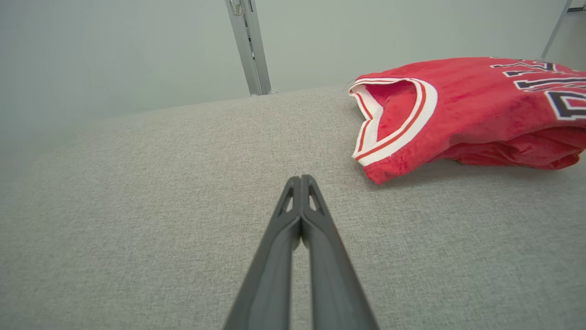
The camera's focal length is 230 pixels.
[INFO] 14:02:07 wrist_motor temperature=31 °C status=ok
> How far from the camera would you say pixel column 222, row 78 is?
0.674 meters.
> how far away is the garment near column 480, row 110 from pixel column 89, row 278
0.336 meters.
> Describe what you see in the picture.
A crumpled red jersey with white trim and dark lettering lies on a grey surface, with the gripper's closed fingers in the foreground and a pale wall behind.
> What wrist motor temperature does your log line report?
The log reports a wrist motor temperature of 31 °C.
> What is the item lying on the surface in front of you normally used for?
Wearing as clothing
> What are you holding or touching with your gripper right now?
The gripper isn't holding or touching anything.
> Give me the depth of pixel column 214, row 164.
0.253 meters.
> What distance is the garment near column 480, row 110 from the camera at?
0.173 meters.
